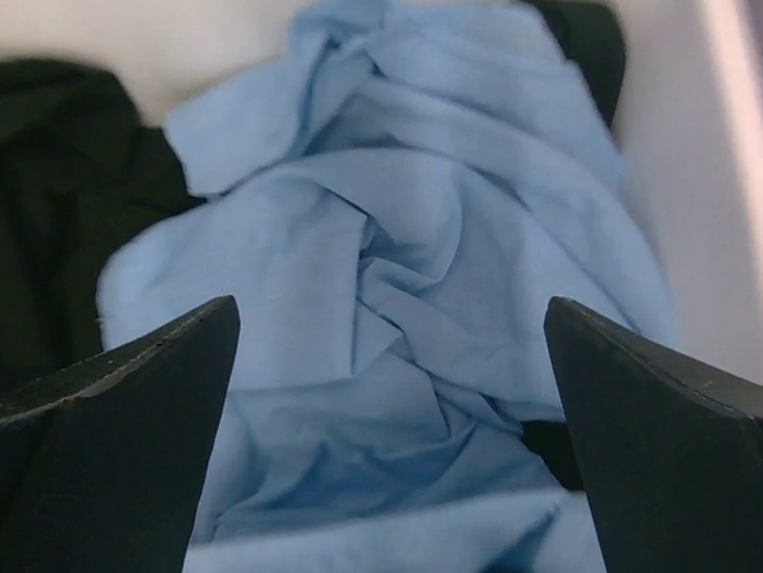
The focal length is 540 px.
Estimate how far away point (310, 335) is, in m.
0.218
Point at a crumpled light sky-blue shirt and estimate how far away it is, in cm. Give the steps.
Location: (403, 272)
Opposite edges: (99, 281), (665, 281)
Size in the image = 665 − 99 = 566 px
Real size ≈ 24.4 cm
Depth = focal length × real size ÷ size in the image = 540 × 24.4 ÷ 566 = 23.3 cm
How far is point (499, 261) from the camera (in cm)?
23.1
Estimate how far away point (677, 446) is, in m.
0.082
